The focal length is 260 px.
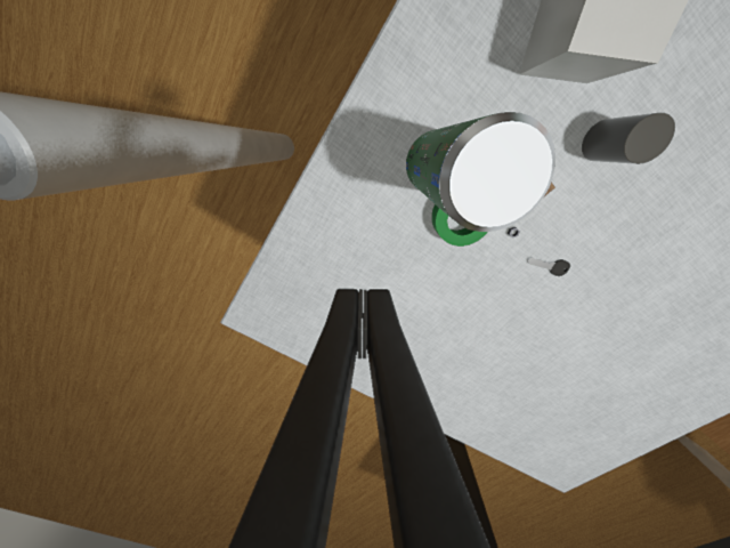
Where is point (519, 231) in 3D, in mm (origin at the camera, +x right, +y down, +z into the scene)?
(157, -43, 260)

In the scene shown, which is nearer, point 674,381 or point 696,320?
point 696,320

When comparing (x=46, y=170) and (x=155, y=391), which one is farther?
(x=155, y=391)

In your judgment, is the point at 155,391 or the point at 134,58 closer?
the point at 134,58

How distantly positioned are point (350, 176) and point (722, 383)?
578 mm

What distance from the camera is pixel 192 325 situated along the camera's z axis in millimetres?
1398

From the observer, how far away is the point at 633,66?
0.550 feet

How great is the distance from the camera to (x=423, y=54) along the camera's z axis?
0.666ft

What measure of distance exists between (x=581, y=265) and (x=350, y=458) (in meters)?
2.191

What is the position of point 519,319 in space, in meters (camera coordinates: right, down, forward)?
(0.189, 0.055, 0.314)

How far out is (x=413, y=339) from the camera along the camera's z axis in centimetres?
33.1

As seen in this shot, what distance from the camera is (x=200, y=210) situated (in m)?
1.118

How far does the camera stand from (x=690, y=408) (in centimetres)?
38.1

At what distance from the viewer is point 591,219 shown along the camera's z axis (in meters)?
0.259

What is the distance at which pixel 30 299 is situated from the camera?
133.7 cm

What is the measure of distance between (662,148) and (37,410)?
3.061 m

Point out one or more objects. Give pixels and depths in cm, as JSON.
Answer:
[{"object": "key", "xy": [552, 266], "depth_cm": 28.0}, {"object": "can", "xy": [485, 169], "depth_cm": 11.6}, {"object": "nut", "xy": [516, 234], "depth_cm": 26.4}, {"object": "cylinder", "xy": [629, 138], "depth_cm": 18.9}, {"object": "block", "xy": [598, 38], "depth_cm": 15.4}]

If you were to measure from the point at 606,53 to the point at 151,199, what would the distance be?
1434mm
